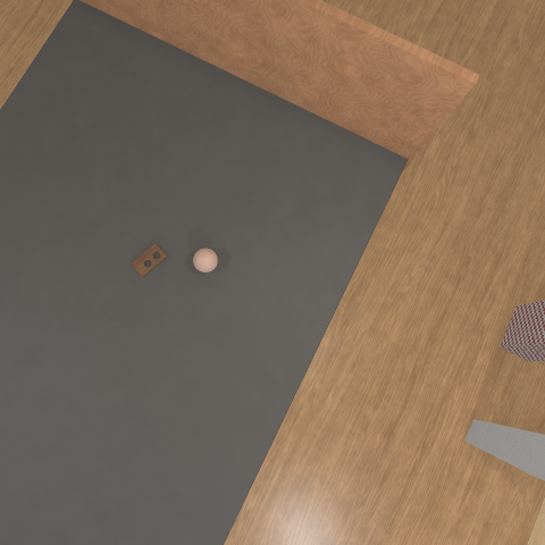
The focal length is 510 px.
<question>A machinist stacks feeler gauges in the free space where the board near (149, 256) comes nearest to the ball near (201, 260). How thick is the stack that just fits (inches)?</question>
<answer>3 in</answer>
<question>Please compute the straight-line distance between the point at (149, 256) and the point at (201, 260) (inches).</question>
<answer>5 in</answer>
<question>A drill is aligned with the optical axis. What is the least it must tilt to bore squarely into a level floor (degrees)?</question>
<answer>11 degrees</answer>
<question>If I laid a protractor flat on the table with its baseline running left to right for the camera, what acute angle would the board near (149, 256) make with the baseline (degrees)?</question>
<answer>42 degrees</answer>
